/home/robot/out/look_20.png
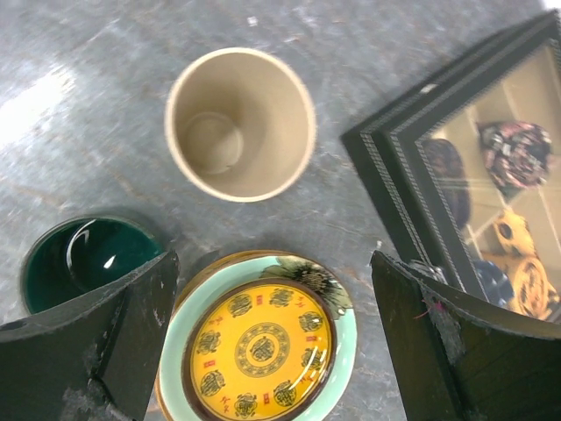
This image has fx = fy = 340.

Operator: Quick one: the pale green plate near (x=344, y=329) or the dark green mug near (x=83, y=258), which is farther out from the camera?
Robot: the pale green plate
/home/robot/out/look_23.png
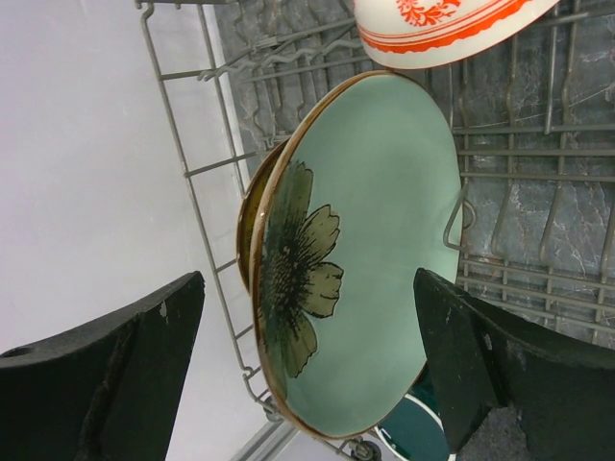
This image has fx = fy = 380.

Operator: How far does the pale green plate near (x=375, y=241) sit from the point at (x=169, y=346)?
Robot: 0.138 metres
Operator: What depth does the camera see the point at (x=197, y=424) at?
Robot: 0.466 metres
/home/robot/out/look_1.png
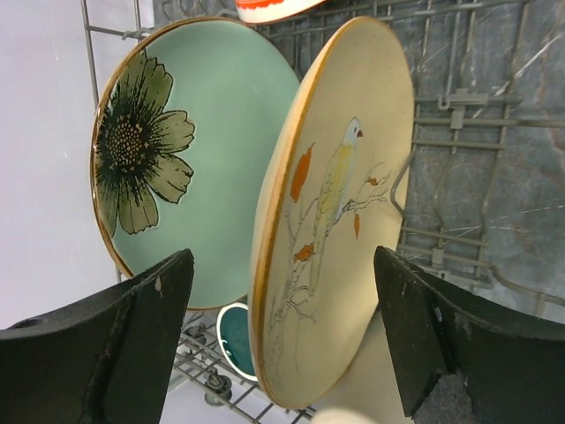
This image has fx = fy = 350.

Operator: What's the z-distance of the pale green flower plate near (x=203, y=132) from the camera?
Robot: 0.236 metres
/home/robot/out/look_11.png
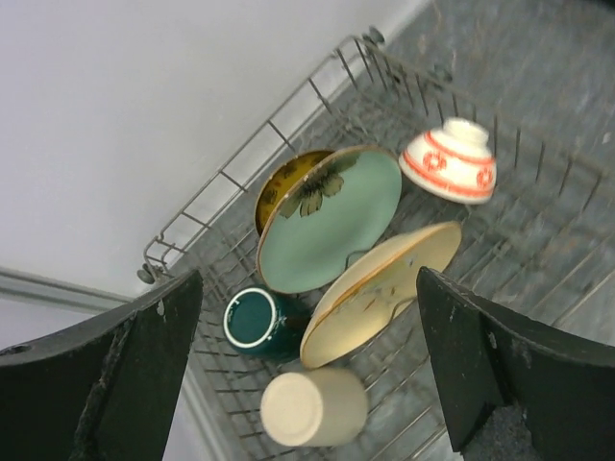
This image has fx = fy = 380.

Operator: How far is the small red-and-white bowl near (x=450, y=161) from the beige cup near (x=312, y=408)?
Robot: 0.278 metres
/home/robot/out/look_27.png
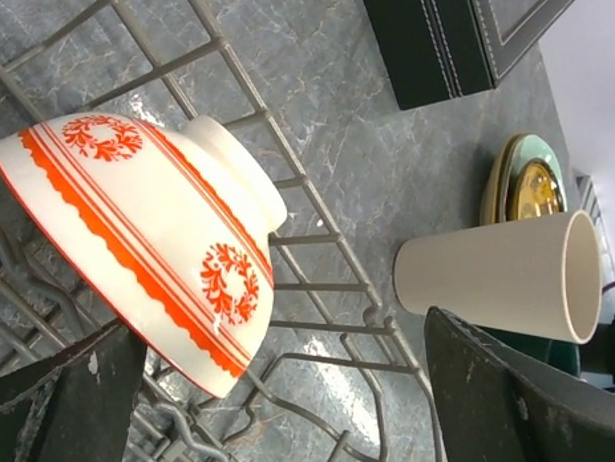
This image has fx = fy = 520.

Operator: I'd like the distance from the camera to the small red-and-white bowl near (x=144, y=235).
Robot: 0.134 metres
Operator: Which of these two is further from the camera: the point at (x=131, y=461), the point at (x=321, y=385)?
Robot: the point at (x=321, y=385)
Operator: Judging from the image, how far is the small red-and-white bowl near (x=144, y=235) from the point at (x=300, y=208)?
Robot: 0.203 metres
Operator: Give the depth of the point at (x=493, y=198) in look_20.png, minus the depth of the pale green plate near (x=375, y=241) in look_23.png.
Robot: 0.140 metres
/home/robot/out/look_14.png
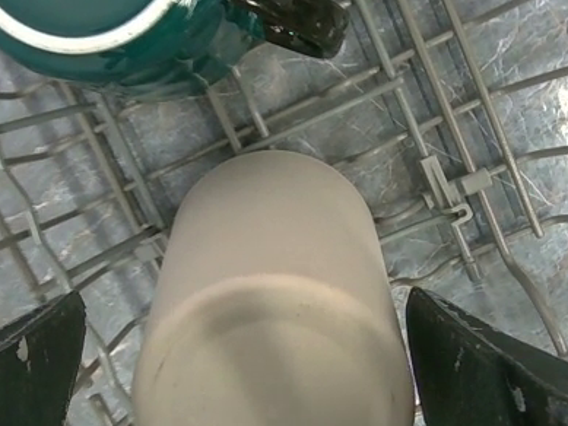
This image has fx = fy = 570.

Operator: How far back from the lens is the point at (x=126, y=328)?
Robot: 0.268 metres
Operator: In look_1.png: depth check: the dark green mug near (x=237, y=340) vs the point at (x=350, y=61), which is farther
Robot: the dark green mug near (x=237, y=340)
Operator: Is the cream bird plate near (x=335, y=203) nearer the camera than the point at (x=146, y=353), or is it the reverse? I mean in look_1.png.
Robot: the point at (x=146, y=353)
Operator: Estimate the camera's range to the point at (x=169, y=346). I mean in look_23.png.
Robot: 0.113 metres
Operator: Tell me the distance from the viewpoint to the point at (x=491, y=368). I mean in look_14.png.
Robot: 0.097 metres
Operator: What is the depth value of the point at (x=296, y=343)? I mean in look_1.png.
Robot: 0.177 metres
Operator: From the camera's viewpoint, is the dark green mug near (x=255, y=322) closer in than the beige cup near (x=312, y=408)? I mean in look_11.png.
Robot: no
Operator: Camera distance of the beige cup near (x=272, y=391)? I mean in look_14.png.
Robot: 0.115 metres
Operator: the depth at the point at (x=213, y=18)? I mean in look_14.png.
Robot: 0.161 metres
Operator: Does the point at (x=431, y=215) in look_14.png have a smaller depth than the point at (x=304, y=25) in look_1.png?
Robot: yes
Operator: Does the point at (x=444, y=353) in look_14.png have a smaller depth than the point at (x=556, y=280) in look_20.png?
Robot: yes
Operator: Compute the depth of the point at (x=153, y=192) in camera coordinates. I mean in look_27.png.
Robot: 0.140 metres
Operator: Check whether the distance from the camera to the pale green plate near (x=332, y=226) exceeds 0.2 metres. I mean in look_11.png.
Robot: yes
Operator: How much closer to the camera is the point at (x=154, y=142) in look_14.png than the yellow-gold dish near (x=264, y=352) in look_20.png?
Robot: 0.077 metres
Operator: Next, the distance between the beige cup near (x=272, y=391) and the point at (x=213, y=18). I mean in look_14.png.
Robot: 0.103 metres
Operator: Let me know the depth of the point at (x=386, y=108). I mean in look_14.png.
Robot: 0.242 metres
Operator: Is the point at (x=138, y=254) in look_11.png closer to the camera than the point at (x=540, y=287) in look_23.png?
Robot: no
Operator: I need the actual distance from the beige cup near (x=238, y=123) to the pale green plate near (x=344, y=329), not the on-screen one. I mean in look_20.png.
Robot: 0.228 metres
